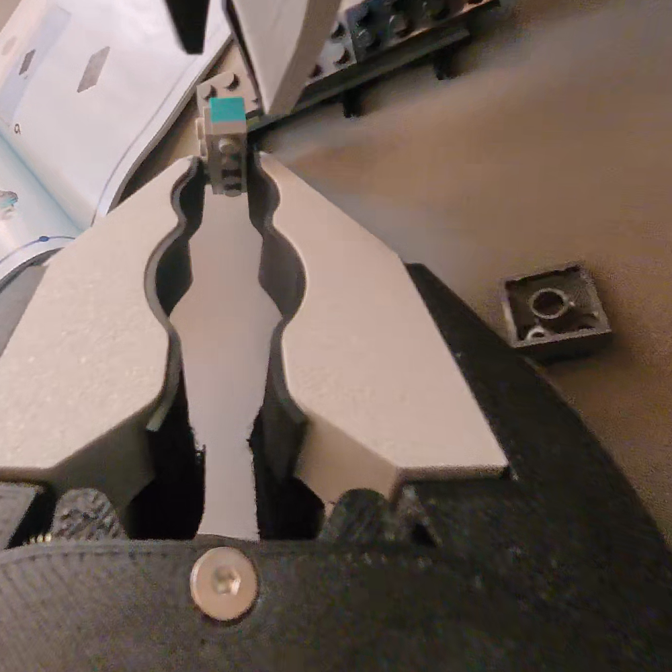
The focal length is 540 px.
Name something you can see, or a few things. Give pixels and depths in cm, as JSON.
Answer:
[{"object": "small grey-and-teal block", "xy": [226, 132], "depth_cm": 11.1}]

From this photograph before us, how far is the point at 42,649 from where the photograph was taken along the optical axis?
0.160 feet

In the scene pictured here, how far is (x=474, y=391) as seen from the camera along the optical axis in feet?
0.267

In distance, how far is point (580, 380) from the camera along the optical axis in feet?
0.393

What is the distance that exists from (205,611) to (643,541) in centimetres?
4.6

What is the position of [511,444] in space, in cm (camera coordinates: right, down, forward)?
(2.0, 1.2, 7.7)

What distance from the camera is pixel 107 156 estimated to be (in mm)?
169

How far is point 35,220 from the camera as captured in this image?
166 millimetres

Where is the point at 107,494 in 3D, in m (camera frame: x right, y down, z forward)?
(-0.030, 0.020, 0.070)

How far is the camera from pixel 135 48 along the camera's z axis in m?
0.170

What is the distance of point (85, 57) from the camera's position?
7.03 inches

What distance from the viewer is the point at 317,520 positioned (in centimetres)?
14.2
